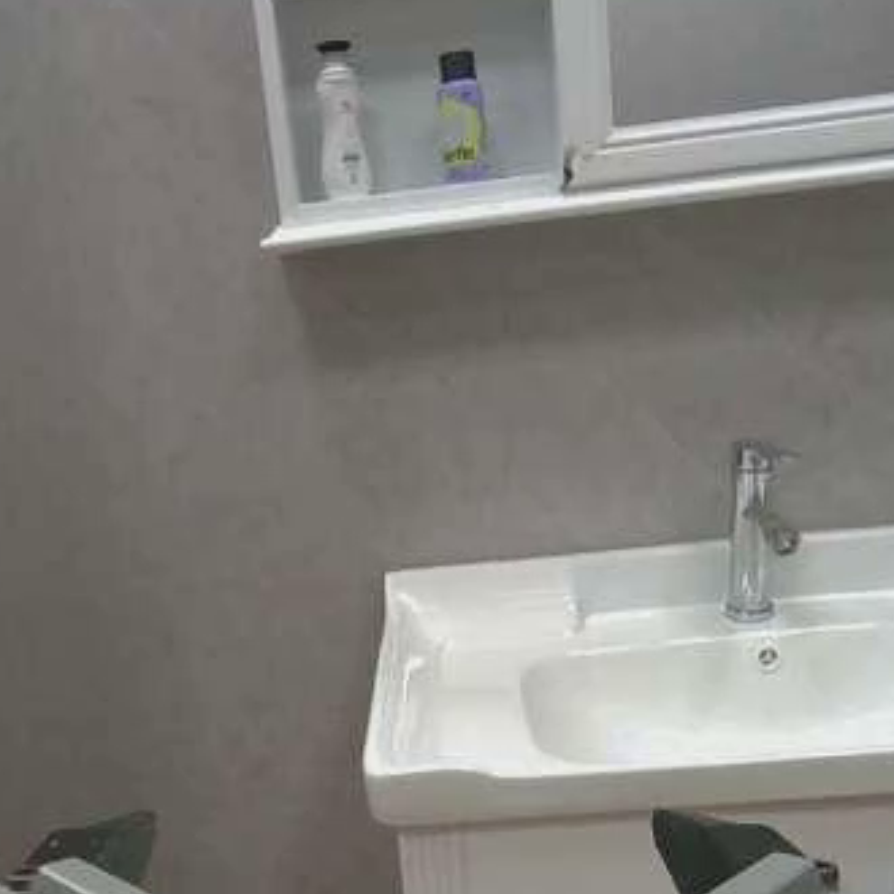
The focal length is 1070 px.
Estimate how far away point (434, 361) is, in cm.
116.5
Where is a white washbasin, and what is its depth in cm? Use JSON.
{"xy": [564, 765], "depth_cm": 75.2}
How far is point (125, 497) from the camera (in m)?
1.235
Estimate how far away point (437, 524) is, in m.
1.217
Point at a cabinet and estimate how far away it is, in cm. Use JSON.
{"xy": [402, 207], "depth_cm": 103.0}
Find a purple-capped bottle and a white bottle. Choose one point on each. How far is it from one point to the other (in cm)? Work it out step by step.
Purple-capped bottle: at (461, 120), depth ≈ 101.7 cm
White bottle: at (342, 125), depth ≈ 103.8 cm
Offset in the image plane ≈ 11.5 cm
Depth offset = 103.8 - 101.7 = 2.1 cm
Distance = √(offset in the image plane² + depth offset²) = √(11.5² + 2.1²) = 11.7 cm
